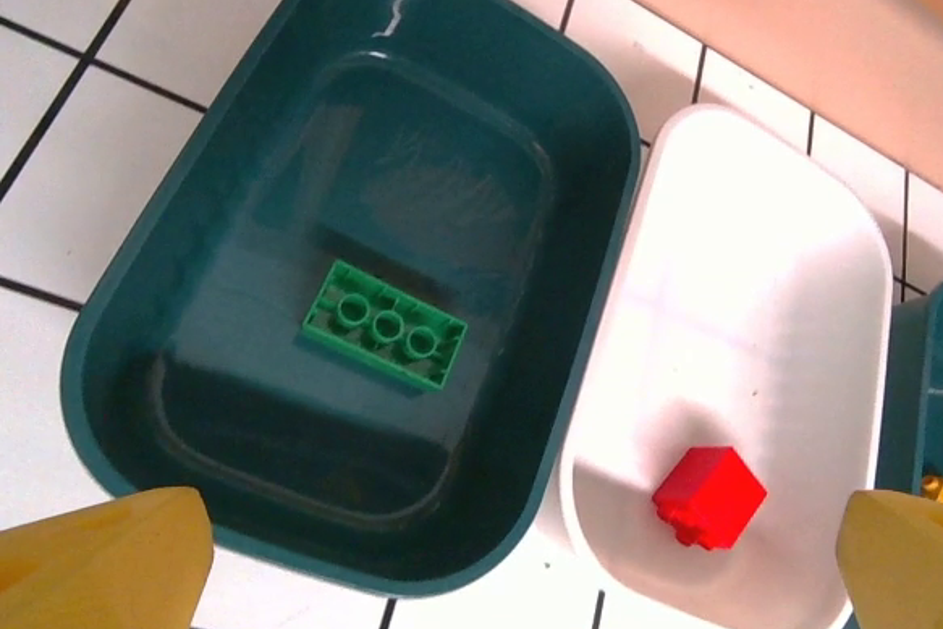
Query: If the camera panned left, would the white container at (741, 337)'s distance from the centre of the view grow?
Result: yes
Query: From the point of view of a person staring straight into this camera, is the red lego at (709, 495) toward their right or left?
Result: left
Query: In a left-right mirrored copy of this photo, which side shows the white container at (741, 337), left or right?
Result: left
